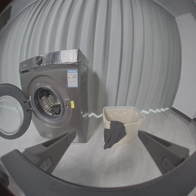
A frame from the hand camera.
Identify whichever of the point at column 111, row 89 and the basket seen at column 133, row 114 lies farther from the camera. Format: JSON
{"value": "point at column 111, row 89"}
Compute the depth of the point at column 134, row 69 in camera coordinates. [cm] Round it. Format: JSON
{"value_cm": 90}
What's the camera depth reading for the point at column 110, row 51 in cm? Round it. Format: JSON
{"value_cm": 83}
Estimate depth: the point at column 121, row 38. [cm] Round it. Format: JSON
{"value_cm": 71}
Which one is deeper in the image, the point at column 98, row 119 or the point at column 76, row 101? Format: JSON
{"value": "point at column 98, row 119"}
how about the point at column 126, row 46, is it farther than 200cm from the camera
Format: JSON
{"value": false}
